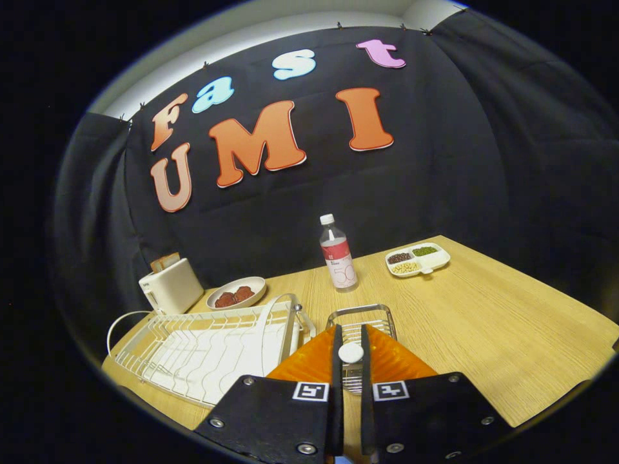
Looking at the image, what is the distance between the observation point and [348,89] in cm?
57.0

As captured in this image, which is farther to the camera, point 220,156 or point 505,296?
point 220,156

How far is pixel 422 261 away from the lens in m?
0.424

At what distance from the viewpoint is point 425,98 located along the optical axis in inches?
20.68

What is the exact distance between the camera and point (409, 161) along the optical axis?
1.961 ft

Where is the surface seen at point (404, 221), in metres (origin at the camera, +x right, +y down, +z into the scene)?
(0.310, -0.043, 0.644)

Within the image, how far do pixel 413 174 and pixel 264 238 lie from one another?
1.833ft

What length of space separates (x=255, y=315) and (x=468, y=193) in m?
0.765

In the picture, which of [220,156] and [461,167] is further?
[220,156]

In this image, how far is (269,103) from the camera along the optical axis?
2.041 feet

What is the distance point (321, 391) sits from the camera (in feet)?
0.193

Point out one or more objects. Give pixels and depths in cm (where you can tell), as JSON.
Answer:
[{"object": "spoon", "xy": [351, 352], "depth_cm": 9.6}, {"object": "white cap", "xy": [327, 220], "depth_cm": 42.4}, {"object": "bare wooden tabletop", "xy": [498, 335], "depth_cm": 15.8}, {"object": "small wire basket", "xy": [362, 316]}, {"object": "white toaster", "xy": [171, 286]}, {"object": "white wire dish rack", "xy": [202, 351]}]

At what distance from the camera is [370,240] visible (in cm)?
67.5

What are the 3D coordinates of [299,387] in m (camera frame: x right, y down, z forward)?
(-0.008, 0.071, 0.062)

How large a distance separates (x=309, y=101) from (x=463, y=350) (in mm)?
845

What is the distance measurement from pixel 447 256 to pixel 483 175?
462 mm

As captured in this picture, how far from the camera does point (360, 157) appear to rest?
621 mm

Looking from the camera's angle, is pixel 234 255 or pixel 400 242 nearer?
pixel 400 242
